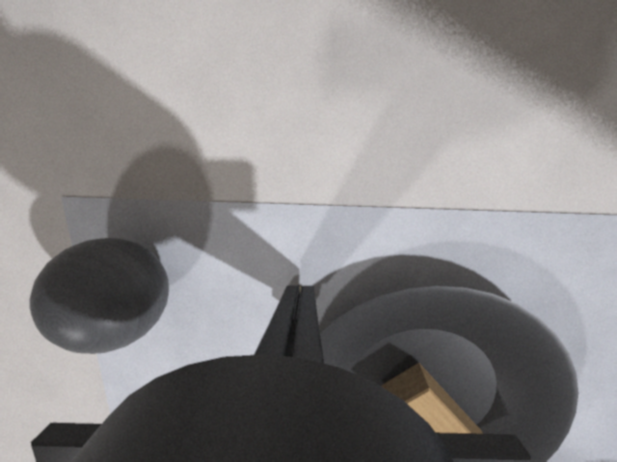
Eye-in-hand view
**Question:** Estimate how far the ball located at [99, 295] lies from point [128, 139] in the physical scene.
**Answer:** ~8.2 cm

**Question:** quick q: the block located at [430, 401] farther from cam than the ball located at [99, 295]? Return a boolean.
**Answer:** true

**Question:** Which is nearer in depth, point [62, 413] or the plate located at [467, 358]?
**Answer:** That's the plate located at [467, 358].

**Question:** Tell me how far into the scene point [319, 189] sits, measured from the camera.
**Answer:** About 15.0 cm from the camera.

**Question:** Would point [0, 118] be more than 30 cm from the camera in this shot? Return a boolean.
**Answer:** false

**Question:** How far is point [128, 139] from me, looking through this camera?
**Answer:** About 15.1 cm.

